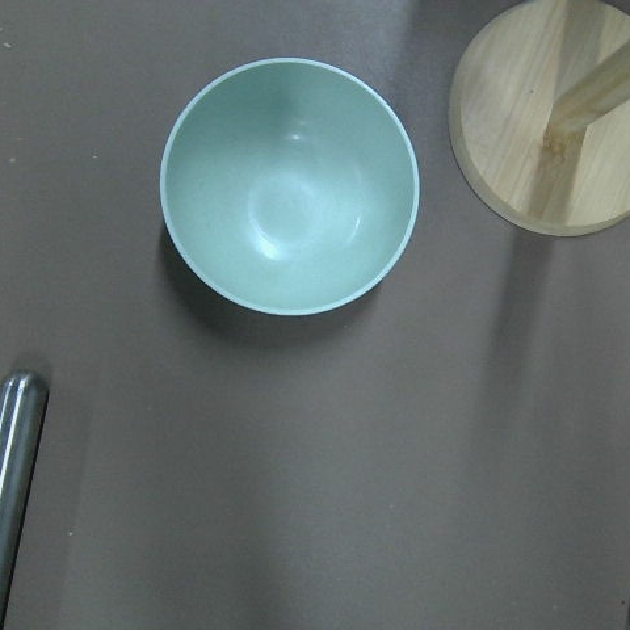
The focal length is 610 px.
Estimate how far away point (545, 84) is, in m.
0.374
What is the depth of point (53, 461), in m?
0.358
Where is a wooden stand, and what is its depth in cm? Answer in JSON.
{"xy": [565, 101], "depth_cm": 35.7}
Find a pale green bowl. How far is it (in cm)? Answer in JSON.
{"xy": [290, 180], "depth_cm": 36.1}
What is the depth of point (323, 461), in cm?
37.2
